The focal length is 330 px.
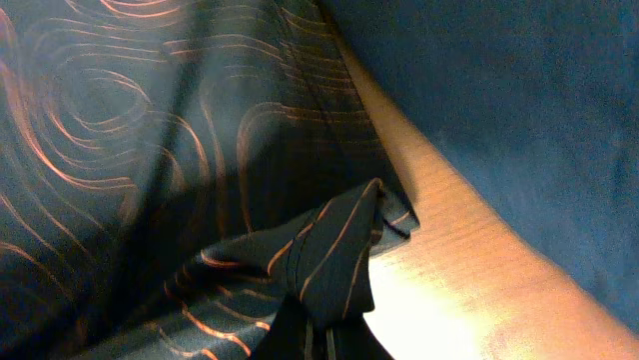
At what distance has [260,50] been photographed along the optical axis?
0.542 feet

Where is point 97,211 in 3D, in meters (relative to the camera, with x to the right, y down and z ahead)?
(-0.125, 0.019, 0.183)

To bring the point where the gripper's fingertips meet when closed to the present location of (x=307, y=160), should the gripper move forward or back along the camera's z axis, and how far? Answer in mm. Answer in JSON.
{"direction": "forward", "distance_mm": 74}

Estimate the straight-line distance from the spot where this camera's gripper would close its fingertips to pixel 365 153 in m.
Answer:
0.089

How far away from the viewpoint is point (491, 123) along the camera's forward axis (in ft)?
0.522

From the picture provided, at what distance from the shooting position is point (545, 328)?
0.173 m

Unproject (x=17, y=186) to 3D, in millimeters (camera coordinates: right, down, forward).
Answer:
(-174, 5, 187)

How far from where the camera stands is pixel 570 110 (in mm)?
148

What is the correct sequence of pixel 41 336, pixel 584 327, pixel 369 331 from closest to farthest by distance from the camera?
pixel 369 331 < pixel 584 327 < pixel 41 336

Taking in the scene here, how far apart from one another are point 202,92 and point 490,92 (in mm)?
146

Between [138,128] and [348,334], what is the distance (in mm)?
165

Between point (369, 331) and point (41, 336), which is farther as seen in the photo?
point (41, 336)

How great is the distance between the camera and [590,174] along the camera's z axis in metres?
0.150

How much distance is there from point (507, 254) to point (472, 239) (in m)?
0.020

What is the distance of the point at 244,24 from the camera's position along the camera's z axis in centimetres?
16.4

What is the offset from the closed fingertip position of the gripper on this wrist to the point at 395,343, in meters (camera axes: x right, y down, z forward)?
(0.045, 0.058, 0.086)

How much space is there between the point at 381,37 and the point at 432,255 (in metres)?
0.115

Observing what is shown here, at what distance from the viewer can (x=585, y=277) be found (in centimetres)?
16.5

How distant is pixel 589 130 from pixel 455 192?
6.4cm

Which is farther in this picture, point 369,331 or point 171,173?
point 171,173

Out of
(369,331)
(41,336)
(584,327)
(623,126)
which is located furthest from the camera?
(41,336)

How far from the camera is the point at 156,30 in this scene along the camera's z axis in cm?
16.8

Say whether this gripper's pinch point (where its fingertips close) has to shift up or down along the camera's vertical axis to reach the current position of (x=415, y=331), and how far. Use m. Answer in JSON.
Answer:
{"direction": "down", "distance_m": 0.050}

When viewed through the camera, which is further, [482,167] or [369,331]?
[482,167]

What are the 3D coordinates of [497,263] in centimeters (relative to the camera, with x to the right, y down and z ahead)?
(9.6, 4.5, 17.0)

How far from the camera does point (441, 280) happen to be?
0.174 m

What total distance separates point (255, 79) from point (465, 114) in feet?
0.352
